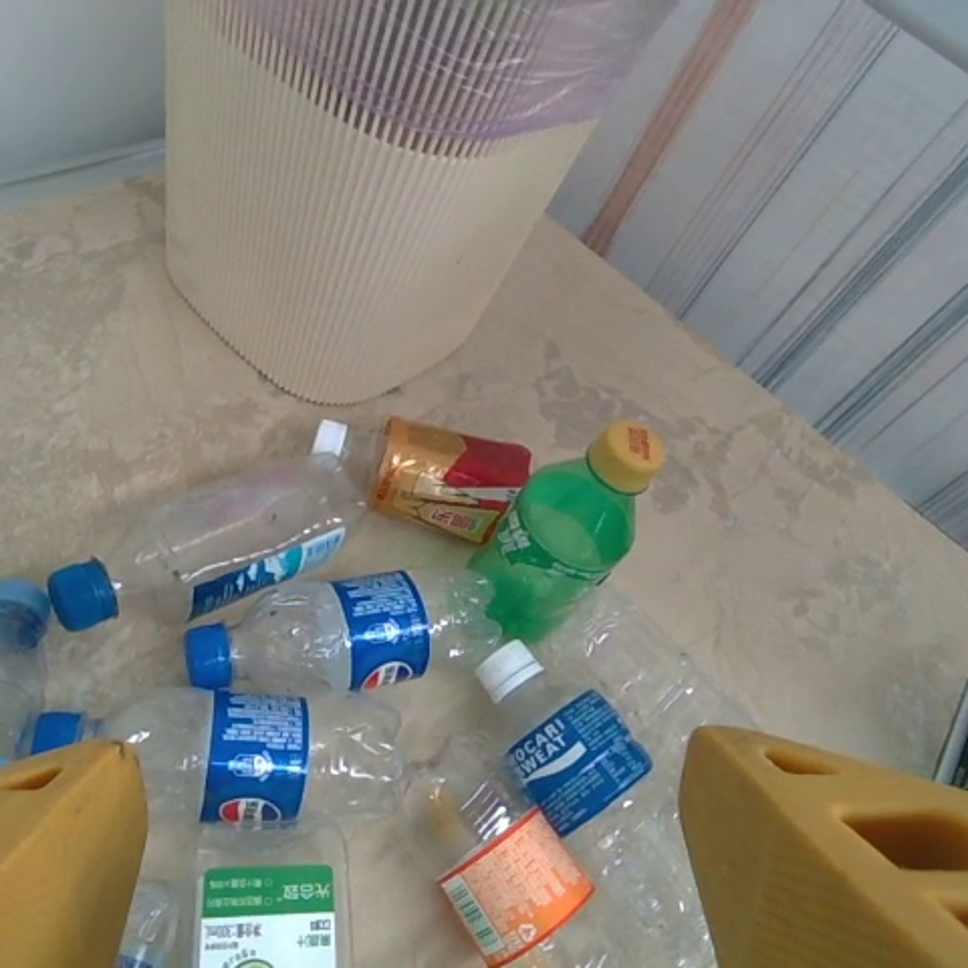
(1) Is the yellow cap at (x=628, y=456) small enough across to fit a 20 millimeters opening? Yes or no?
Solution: No.
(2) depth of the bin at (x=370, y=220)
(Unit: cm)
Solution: 40.9 centimeters.
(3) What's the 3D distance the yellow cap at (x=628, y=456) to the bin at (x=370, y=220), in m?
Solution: 0.181 meters.
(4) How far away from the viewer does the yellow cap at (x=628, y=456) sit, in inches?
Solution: 13.7 inches.
